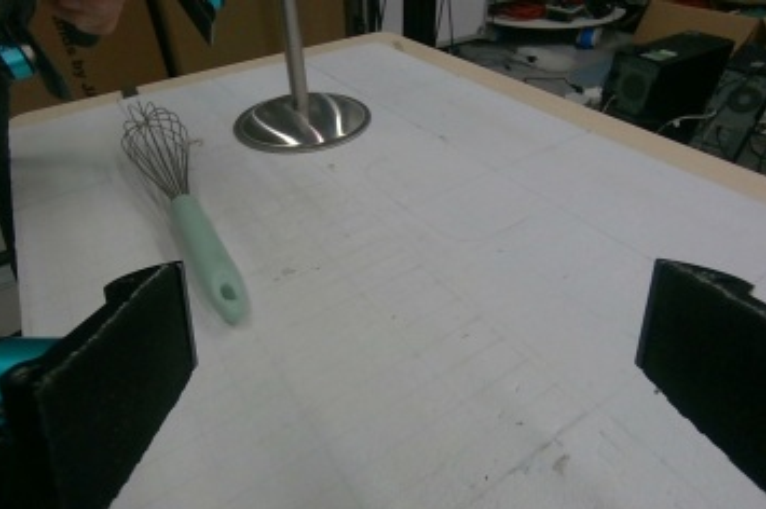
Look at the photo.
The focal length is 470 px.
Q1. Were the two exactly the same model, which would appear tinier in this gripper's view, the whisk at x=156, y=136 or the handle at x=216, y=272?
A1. the whisk

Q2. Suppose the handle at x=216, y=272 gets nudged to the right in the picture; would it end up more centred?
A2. yes

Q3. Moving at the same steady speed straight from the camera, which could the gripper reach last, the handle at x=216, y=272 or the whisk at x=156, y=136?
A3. the whisk

